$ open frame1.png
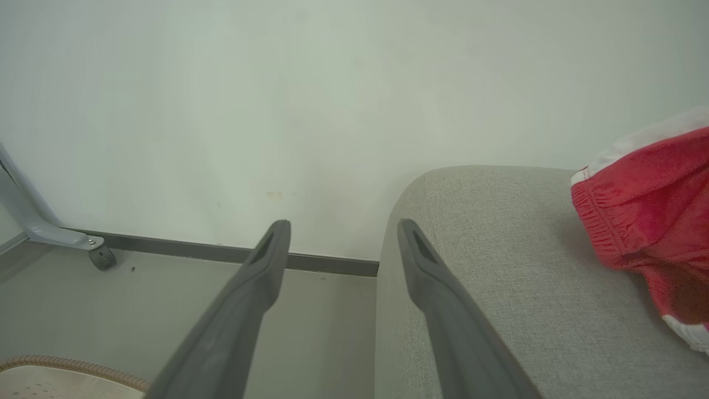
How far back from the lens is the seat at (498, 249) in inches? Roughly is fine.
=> 9 in, roughly.
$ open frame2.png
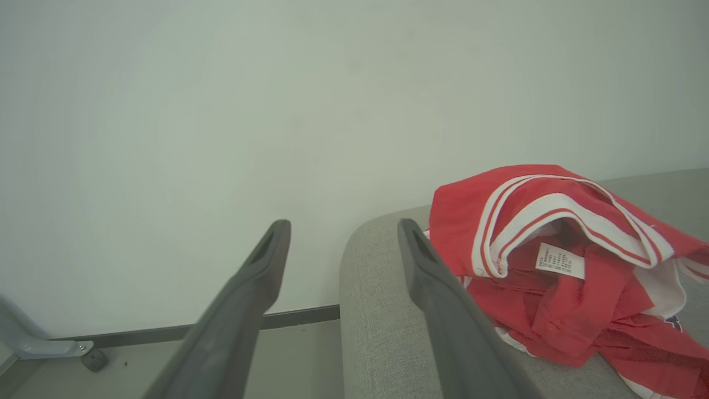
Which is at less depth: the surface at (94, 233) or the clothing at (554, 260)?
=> The clothing at (554, 260) is in front.
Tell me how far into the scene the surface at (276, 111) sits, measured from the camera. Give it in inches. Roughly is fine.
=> Depth: 18 in.
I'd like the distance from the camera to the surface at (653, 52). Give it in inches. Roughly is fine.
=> Estimated at 17 in.
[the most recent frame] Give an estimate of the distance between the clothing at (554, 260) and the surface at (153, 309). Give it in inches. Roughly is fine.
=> 33 in
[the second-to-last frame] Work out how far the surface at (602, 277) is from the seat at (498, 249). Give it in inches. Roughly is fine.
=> Around 3 in, point to point.
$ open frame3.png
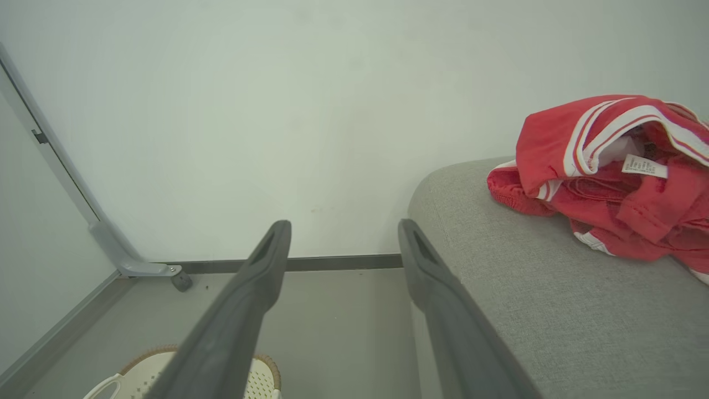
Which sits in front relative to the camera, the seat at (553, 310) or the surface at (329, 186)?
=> Going with the seat at (553, 310).
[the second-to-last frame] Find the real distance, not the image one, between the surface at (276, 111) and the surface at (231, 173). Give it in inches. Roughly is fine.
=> 6 in
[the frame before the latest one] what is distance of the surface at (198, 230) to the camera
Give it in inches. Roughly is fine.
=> The surface at (198, 230) sits about 22 in away.
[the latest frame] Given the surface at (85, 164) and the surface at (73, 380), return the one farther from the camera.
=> I'd go with the surface at (85, 164).
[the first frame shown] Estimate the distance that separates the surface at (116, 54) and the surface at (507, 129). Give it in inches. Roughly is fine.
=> ~26 in
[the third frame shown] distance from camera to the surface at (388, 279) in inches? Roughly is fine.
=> It's about 29 in away.
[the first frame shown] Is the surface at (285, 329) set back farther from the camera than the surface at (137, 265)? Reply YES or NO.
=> NO
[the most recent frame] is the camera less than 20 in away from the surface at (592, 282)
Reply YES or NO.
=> YES
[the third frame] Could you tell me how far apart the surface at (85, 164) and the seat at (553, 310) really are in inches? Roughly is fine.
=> Looks like 41 in.
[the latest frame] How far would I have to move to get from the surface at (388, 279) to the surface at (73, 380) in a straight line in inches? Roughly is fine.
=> Looks like 32 in.
